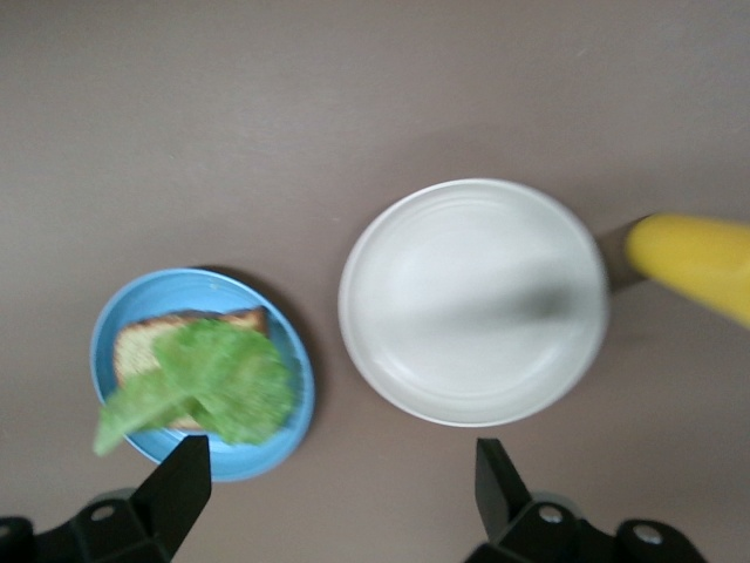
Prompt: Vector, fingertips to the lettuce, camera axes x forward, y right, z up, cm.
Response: [20.4, -11.5, -1.4]

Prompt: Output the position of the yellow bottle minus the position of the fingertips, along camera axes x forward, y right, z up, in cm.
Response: [8.9, 19.0, 7.6]

